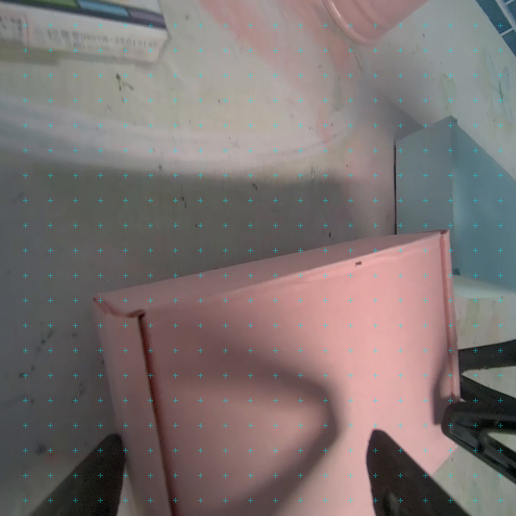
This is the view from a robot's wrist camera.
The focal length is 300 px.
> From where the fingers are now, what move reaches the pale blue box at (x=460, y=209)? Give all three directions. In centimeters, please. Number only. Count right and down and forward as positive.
(15.3, -2.8, 14.3)
